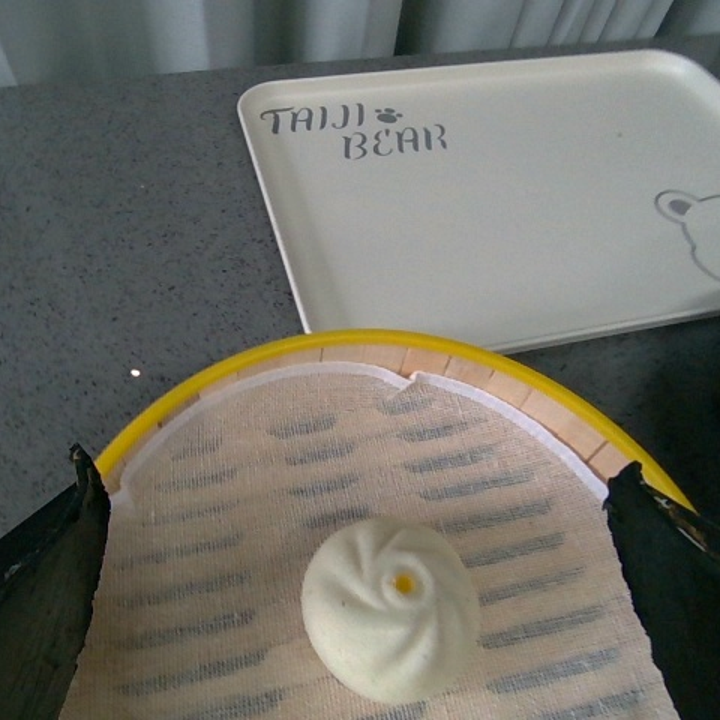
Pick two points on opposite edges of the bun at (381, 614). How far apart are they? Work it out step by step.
Actual size ≈ 5.3 cm
Edge pixels: (311, 641), (471, 581)
Size in pixels = sqrt((471 - 311)^2 + (641 - 581)^2) = 171 px
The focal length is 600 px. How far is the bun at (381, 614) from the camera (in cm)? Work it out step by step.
Depth = focal length * actual size / size in pixels = 600 * 5.3 / 171 = 18.6 cm
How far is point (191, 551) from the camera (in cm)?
21.2
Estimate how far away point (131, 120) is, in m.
0.438
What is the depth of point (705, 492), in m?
0.268
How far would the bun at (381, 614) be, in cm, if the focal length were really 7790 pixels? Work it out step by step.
Depth = focal length * actual size / size in pixels = 7790 * 5.3 / 171 = 241.4 cm
